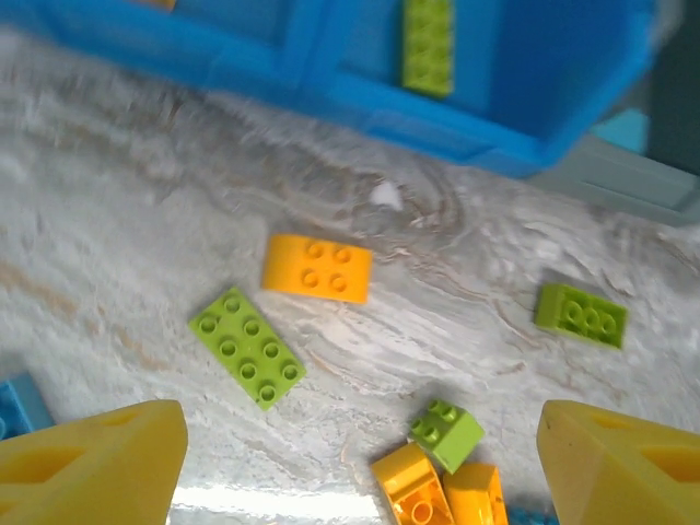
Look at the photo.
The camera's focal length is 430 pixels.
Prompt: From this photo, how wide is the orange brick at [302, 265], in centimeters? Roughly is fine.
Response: 3cm

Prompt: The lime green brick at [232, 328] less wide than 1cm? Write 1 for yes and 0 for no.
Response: 0

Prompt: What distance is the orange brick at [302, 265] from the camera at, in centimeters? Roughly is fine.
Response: 24cm

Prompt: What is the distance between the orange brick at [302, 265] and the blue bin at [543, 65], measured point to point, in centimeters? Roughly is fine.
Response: 19cm

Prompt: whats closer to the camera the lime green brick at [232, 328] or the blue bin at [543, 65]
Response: the lime green brick

